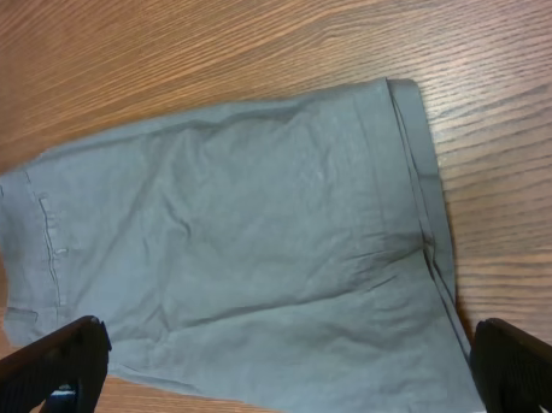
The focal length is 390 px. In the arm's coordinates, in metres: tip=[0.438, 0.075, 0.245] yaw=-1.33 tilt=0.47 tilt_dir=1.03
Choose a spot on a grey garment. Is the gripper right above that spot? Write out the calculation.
Grey garment: at (229, 225)
Where the gripper would land: (391, 207)
Error right in the image ≈ -0.150 m
Error up in the image ≈ -0.025 m
Image right, in the arm's axes = (cos(yaw), sin(yaw)) = (cos(-1.33), sin(-1.33)) = (0.238, -0.971)
Image up, in the arm's axes = (-sin(yaw), cos(yaw)) = (0.971, 0.238)
Move = error right * image right + error up * image up = -0.150 * (0.238, -0.971) + (-0.025) * (0.971, 0.238) = (-0.060, 0.140) m
Goal = tip + move = (0.438, 0.075) + (-0.060, 0.140) = (0.378, 0.215) m
Length of the move = sqrt((-0.060)^2 + 0.140^2) = 0.152 m
Lined up (within 0.02 m)? 0.152 >= 0.02, so no
